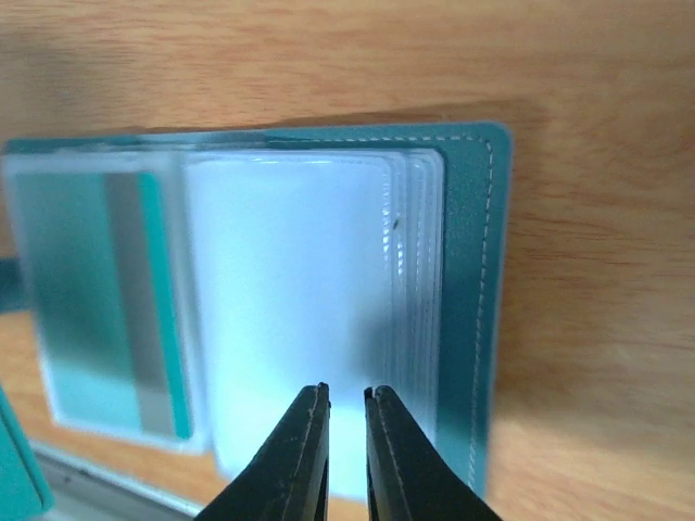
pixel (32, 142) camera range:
140 mm
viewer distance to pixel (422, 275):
108 mm
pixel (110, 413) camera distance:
143 mm
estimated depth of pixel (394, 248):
107 mm
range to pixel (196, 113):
117 mm
